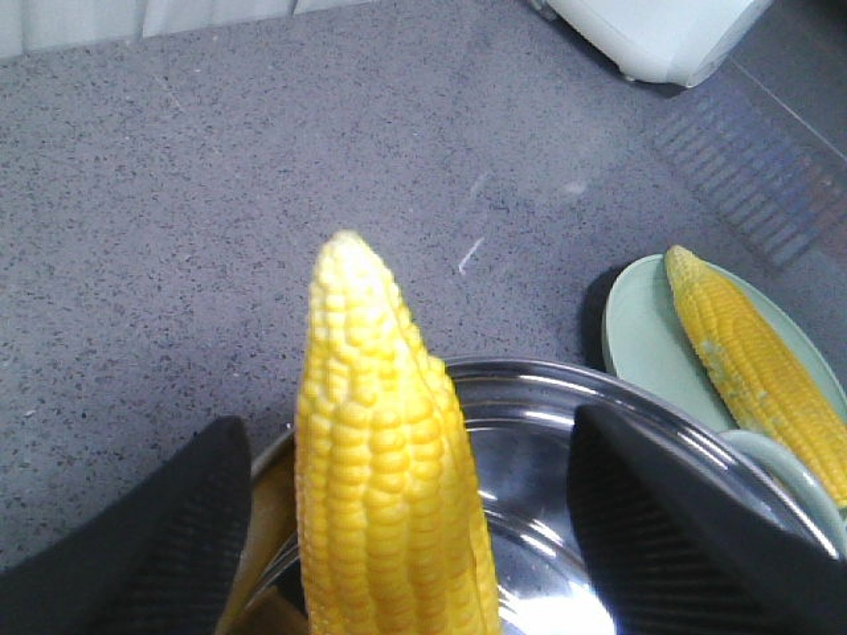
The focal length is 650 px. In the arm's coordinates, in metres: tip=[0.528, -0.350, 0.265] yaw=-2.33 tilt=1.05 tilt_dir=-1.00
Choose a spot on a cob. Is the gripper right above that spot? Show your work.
Cob: pixel (385, 463)
Spot straight below the gripper: (367, 487)
Offset right in the picture ~ 0.002 m
Offset up in the picture ~ 0.003 m
Picture right, in the arm's axes = (cos(yaw), sin(yaw)) = (cos(-2.33), sin(-2.33)) = (-0.688, -0.725)
Picture up, in the arm's axes = (-sin(yaw), cos(yaw)) = (0.725, -0.688)
Move = offset right * picture right + offset up * picture up = 0.002 * (-0.688, -0.725) + 0.003 * (0.725, -0.688) = (0.001, -0.004) m
Target = tip + move = (0.528, -0.350) + (0.001, -0.004) = (0.529, -0.354) m
Distance to move = sqrt(0.001**2 + (-0.004)**2) = 0.004 m
Lined up (within 0.02 m)? 0.004 < 0.02, so yes
